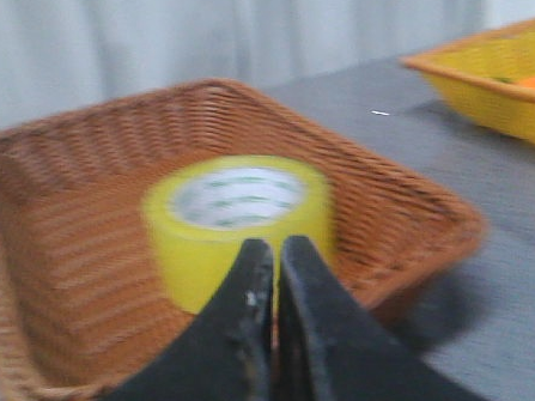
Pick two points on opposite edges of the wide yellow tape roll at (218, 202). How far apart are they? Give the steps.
True size ≈ 10.7 cm
Opposite edges: (154, 252), (329, 190)
Size in pixels = √((329 − 154)² + (252 − 190)²) = 186 px
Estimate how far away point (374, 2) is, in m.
0.777
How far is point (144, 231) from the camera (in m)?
0.425
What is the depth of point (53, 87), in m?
0.629
